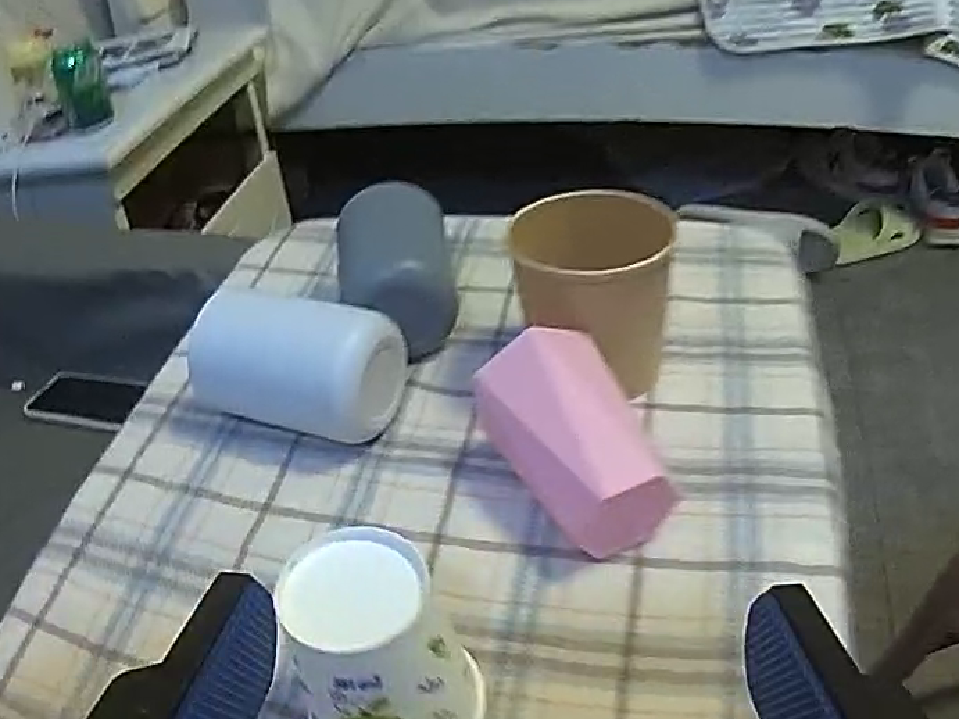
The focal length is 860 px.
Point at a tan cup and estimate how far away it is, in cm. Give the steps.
Pixel: (594, 286)
Edges: (514, 282), (668, 299)
Size in the image = √((668 - 514)² + (299 - 282)²) = 155 px
True size ≈ 7.7 cm
Distance from the camera = focal length · true size / size in the image = 860 · 7.7 / 155 = 42.7 cm
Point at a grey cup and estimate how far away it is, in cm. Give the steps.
Pixel: (397, 265)
Edges: (336, 276), (455, 269)
Size in the image = √((455 - 336)² + (276 - 269)²) = 119 px
True size ≈ 6.8 cm
Distance from the camera = focal length · true size / size in the image = 860 · 6.8 / 119 = 49.1 cm
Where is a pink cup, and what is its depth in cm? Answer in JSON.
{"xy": [578, 457], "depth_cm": 35.5}
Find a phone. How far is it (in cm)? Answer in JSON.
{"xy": [85, 397], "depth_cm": 79.7}
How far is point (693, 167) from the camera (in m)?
1.538
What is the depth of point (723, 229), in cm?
58.2
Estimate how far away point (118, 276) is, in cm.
74.6
